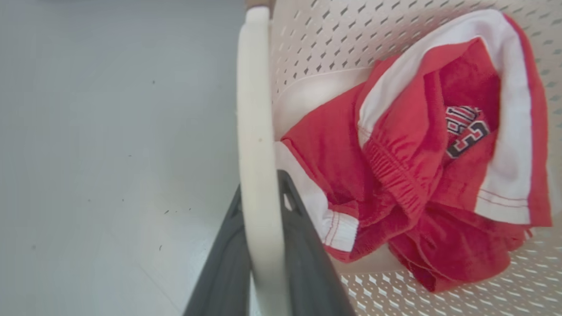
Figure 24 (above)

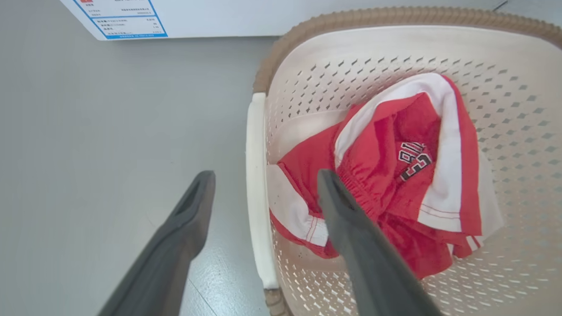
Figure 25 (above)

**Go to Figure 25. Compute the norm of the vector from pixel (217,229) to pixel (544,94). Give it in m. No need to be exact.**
Approx. 0.34 m

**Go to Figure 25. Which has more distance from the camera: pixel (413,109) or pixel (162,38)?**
Pixel (162,38)

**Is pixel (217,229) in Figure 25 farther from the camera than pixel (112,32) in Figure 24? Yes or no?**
Yes

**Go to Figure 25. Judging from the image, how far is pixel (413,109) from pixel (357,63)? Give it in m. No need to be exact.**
Approx. 0.07 m

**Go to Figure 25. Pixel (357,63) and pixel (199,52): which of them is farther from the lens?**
Pixel (199,52)

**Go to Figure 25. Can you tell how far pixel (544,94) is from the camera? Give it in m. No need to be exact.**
Approx. 0.22 m

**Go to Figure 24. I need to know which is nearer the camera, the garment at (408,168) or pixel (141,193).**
The garment at (408,168)

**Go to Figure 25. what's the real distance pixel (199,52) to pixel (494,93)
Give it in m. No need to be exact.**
Approx. 0.32 m

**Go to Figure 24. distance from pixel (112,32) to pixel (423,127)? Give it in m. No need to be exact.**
Approx. 0.26 m

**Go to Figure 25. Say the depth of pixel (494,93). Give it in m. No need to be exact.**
Approx. 0.25 m

